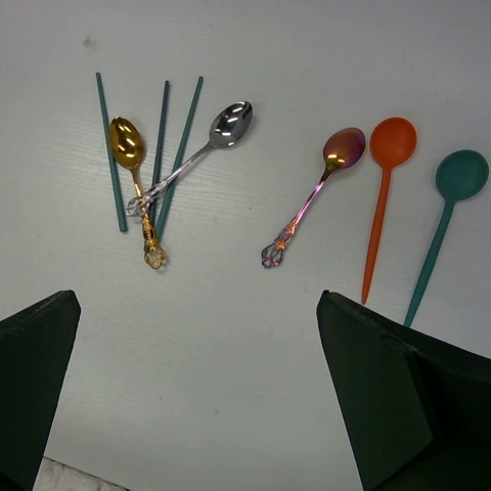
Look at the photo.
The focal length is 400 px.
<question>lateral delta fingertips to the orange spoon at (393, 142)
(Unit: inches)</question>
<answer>Right: 7.2 in.</answer>
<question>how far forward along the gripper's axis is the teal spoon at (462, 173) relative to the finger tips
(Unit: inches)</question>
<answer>About 7.9 in.</answer>
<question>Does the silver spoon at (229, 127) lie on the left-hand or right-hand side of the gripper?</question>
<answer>Right.</answer>
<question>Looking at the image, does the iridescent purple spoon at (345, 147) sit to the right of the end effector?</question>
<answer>Yes.</answer>
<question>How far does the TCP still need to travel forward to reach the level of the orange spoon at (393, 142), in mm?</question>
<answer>About 233 mm.</answer>
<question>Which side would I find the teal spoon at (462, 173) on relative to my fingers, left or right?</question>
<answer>Right.</answer>
